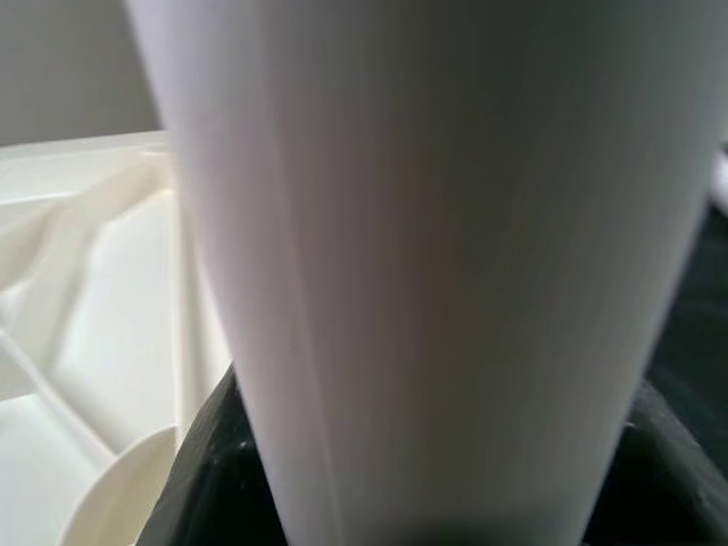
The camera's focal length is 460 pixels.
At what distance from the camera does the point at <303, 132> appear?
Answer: 1.7 in
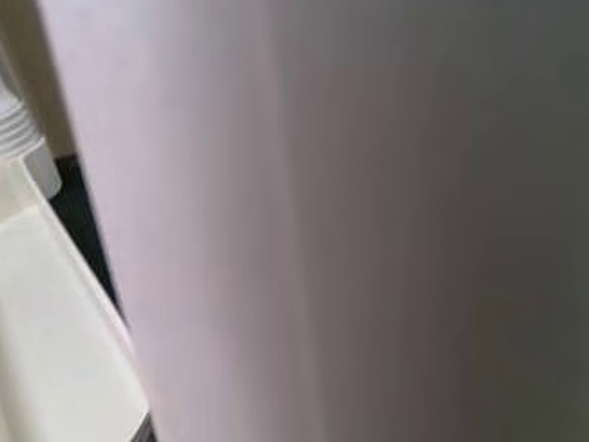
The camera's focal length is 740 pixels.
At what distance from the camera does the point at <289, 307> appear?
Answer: 2.0 in
